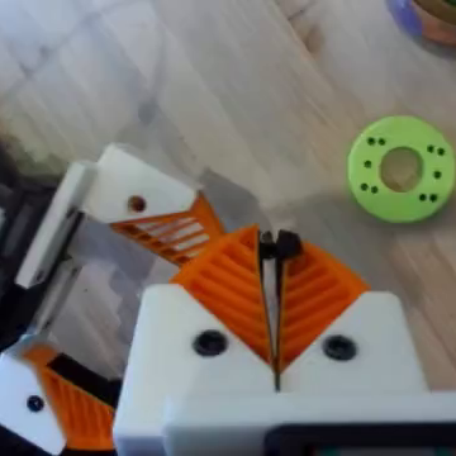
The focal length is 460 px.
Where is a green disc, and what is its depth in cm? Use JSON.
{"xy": [393, 133], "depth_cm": 38.3}
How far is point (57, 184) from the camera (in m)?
0.235
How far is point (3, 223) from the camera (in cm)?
23.1
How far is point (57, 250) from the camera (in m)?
0.248
